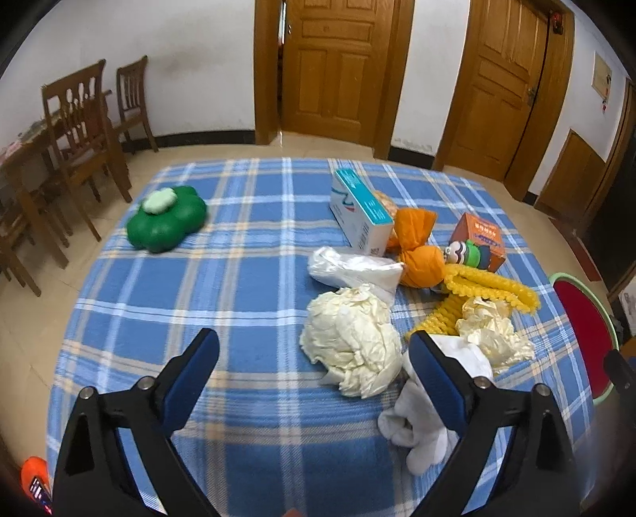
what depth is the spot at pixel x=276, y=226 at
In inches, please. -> 9.5in.
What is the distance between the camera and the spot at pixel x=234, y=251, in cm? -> 21.7cm.
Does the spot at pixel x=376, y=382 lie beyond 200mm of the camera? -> No.
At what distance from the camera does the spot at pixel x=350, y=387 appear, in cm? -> 12.3cm.
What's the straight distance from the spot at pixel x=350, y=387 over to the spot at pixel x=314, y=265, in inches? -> 3.4in.
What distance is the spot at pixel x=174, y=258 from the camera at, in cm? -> 20.7cm.
